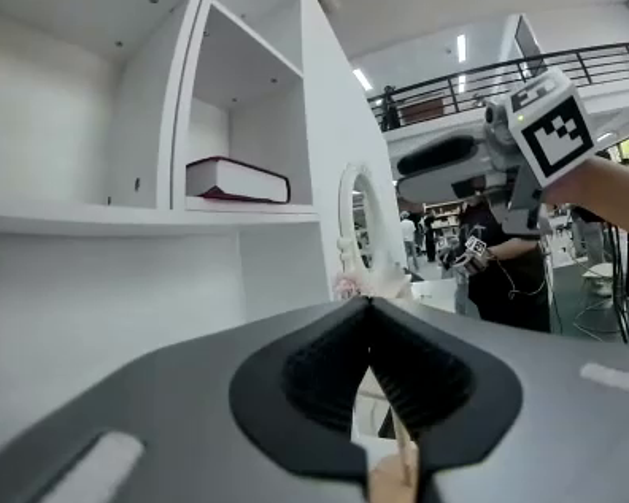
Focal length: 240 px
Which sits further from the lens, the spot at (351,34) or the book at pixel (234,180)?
spot at (351,34)
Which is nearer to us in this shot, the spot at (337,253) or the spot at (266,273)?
spot at (266,273)
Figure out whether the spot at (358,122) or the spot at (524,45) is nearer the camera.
spot at (358,122)
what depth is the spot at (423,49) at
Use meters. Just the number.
3.74
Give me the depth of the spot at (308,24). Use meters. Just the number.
0.92
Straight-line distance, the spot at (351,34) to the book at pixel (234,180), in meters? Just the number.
5.82
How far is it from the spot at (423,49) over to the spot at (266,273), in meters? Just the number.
6.05
